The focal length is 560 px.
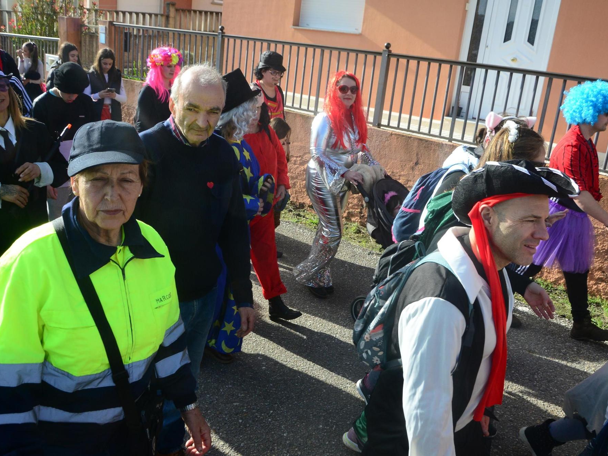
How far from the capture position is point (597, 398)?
2.88 meters

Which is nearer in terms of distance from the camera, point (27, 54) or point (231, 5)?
point (27, 54)

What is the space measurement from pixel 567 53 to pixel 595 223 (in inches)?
148

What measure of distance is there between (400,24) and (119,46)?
5.61 metres

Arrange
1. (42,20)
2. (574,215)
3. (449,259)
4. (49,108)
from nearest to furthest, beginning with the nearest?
(449,259), (574,215), (49,108), (42,20)

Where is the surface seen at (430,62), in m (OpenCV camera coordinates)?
(1.52, -1.98, 6.64)

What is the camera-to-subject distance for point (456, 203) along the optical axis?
2133 mm

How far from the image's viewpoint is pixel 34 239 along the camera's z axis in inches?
67.1

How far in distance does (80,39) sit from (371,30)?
25.6 feet

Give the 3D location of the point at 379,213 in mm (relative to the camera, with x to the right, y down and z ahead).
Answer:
(612, -120, 4520)

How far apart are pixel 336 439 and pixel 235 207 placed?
4.97 ft

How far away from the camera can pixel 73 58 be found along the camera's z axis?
26.8 feet

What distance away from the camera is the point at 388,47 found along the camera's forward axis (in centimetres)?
693

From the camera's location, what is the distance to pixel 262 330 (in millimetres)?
4541

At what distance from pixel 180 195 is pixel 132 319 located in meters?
1.03

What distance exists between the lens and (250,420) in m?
3.43

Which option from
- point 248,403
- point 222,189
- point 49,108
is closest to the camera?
point 222,189

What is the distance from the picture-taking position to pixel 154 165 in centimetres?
270

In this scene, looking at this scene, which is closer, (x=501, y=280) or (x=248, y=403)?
(x=501, y=280)

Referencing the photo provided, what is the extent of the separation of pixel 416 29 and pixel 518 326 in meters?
6.21

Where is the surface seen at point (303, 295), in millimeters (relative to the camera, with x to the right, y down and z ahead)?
(-6, 642, 5274)

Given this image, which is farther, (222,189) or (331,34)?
(331,34)

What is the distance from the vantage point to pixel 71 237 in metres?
1.77
